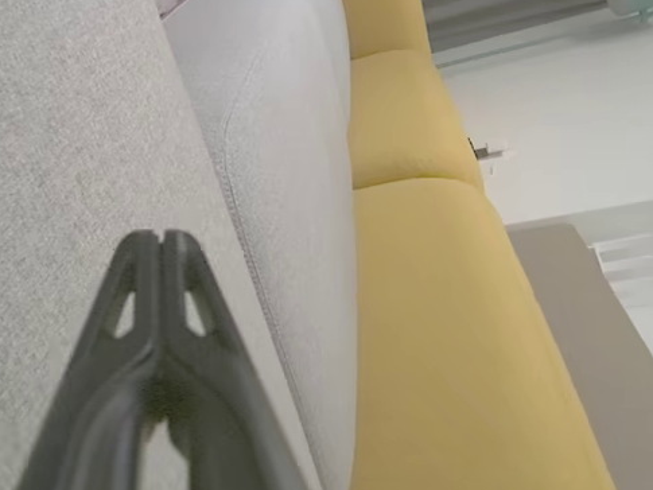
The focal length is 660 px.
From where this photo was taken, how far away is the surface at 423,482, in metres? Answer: It's roughly 0.96m from the lens.
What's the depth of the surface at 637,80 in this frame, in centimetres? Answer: 278cm.
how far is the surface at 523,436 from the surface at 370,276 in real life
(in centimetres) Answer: About 48cm.
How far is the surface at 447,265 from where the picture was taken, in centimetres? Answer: It's roughly 142cm from the lens.
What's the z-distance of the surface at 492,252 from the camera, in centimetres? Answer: 148cm or so.
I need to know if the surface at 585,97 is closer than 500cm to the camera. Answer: yep
